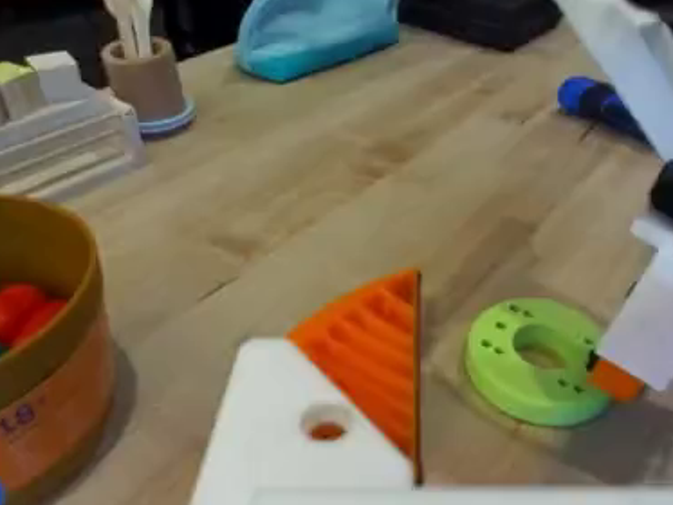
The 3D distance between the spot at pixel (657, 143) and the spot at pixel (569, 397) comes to 14.5 centimeters.
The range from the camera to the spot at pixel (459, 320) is 41.7 centimeters.
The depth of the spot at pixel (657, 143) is 26.7 centimeters.
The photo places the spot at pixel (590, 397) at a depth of 34.1 centimeters.
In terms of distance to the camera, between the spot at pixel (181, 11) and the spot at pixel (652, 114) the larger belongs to the spot at pixel (181, 11).
